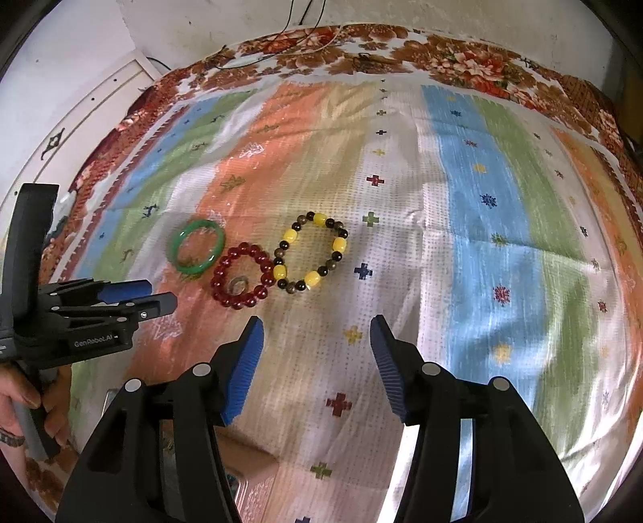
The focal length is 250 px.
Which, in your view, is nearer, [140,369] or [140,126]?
[140,369]

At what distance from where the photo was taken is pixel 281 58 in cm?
55.1

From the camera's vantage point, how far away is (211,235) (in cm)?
27.4

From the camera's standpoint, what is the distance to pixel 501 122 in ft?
1.037

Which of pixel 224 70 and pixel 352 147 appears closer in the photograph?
pixel 352 147

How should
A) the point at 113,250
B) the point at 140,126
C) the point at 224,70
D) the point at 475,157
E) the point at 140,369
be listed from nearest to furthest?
the point at 140,369 → the point at 475,157 → the point at 113,250 → the point at 140,126 → the point at 224,70

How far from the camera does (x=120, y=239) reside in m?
0.302

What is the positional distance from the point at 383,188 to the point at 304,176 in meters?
0.098

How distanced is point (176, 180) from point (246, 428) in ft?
1.186

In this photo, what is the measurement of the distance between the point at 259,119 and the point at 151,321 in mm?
373

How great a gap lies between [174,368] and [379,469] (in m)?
0.206

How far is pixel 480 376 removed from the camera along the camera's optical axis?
0.159 meters

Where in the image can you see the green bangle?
(173, 245)

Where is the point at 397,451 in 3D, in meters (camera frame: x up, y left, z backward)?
(-0.138, -0.056, -0.137)

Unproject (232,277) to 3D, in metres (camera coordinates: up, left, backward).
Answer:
(-0.014, 0.089, -0.239)

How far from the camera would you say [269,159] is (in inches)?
12.66

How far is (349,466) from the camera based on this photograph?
138 millimetres

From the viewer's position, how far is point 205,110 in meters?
0.473
